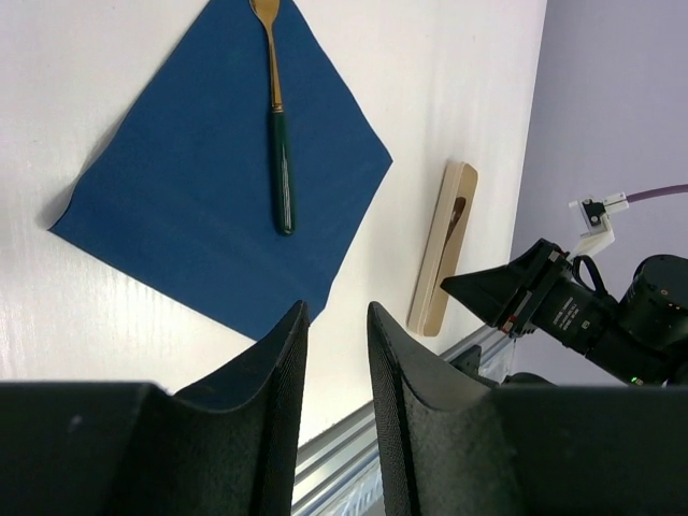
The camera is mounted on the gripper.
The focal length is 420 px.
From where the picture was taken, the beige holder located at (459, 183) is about 47.2 centimetres away.
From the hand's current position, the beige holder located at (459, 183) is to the right.
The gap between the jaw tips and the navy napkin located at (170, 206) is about 13.4 centimetres.
